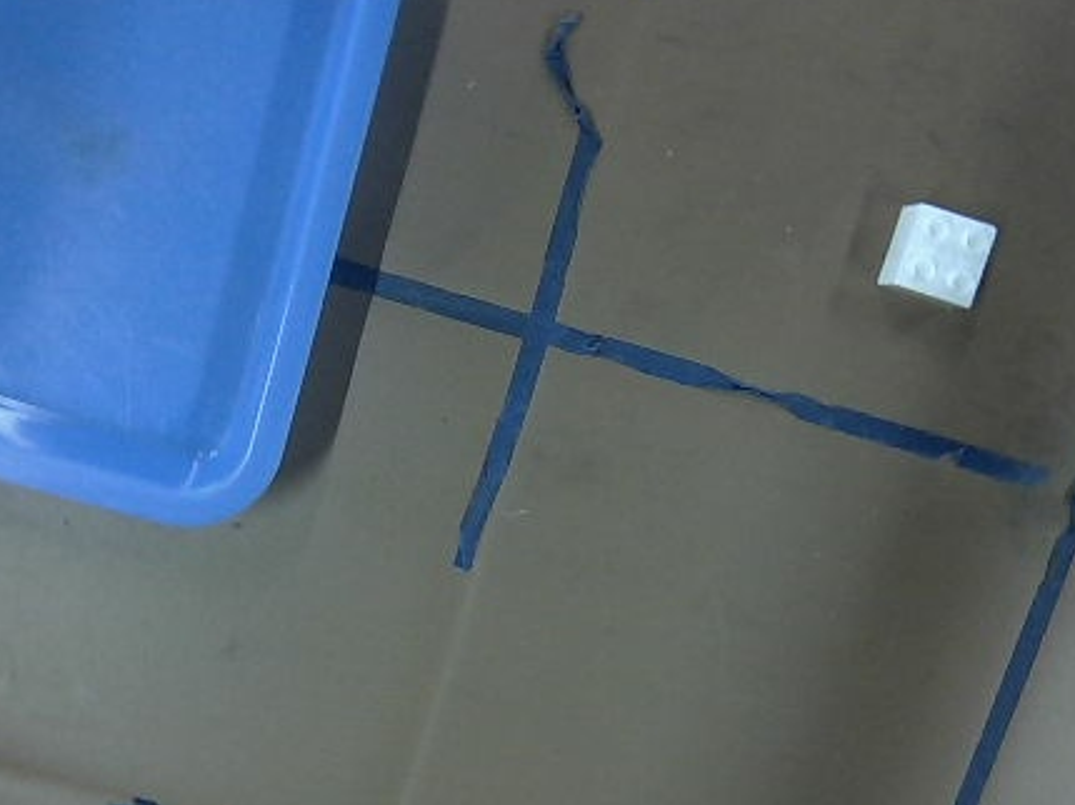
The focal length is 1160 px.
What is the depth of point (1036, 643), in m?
0.49
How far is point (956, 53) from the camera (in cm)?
45.1
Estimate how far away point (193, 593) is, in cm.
47.4
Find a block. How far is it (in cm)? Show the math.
Position in the image: (941, 248)
Edges: (893, 240), (983, 270)
Apparent span = sqrt((983 - 893)**2 + (270 - 240)**2) = 95 px
Real span ~ 3.6 cm
Depth = focal length * real span / apparent span = 1160 * 3.6 / 95 = 44.0 cm
